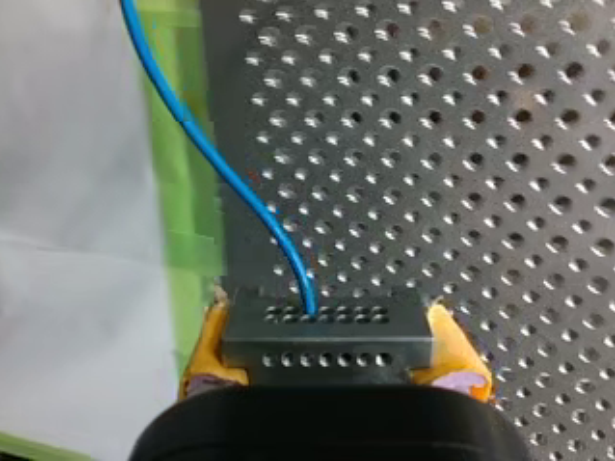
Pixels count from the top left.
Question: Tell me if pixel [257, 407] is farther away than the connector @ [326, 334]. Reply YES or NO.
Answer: NO

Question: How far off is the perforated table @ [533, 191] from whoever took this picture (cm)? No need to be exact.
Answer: Roughly 28 cm from the viewpoint.

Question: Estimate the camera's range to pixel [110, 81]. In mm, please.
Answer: It's 343 mm away.

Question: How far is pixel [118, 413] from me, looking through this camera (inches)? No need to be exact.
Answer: Pixel [118, 413] sits about 18 in away.

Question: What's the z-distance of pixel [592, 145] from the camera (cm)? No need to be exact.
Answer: Close to 26 cm.

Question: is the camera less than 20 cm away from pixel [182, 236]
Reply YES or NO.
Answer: NO

